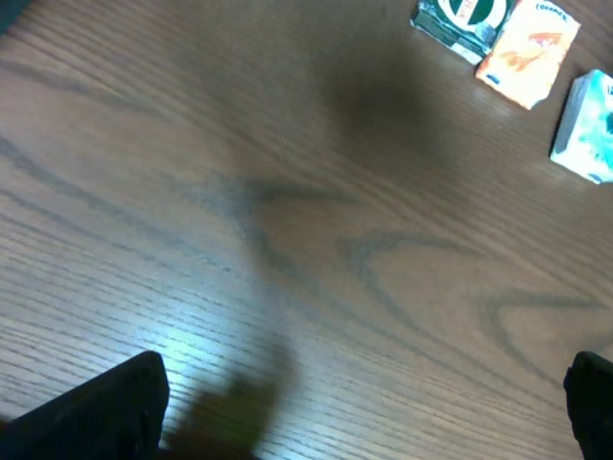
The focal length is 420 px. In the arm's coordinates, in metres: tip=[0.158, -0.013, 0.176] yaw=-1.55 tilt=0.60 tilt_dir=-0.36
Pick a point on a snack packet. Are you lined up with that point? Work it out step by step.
Snack packet: pixel (520, 65)
Spot straight below the gripper: (291, 307)
Gap right in the image: about 0.159 m
Gap up in the image: about 0.174 m
Image right, in the arm's axes = (cos(yaw), sin(yaw)) = (cos(-1.55), sin(-1.55)) = (0.021, -1.000)
Image up, in the arm's axes = (-sin(yaw), cos(yaw)) = (1.000, 0.021)
Move = gap right * image right + gap up * image up = 0.159 * (0.021, -1.000) + 0.174 * (1.000, 0.021) = (0.177, -0.155) m
New position = tip + move = (0.158, -0.013) + (0.177, -0.155) = (0.335, -0.168) m
Distance to move = sqrt(0.177^2 + (-0.155)^2) = 0.235 m
Lined up (within 0.02 m)? 0.235 >= 0.02, so no
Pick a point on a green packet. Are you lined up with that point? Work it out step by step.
Green packet: pixel (464, 23)
Spot straight below the gripper: (291, 307)
Gap right in the image: about 0.113 m
Gap up in the image: about 0.198 m
Image right, in the arm's axes = (cos(yaw), sin(yaw)) = (cos(-1.55), sin(-1.55)) = (0.021, -1.000)
Image up, in the arm's axes = (-sin(yaw), cos(yaw)) = (1.000, 0.021)
Move = gap right * image right + gap up * image up = 0.113 * (0.021, -1.000) + 0.198 * (1.000, 0.021) = (0.200, -0.109) m
New position = tip + move = (0.158, -0.013) + (0.200, -0.109) = (0.358, -0.122) m
Distance to move = sqrt(0.200^2 + (-0.109)^2) = 0.228 m
Lined up (within 0.02 m)? 0.228 >= 0.02, so no
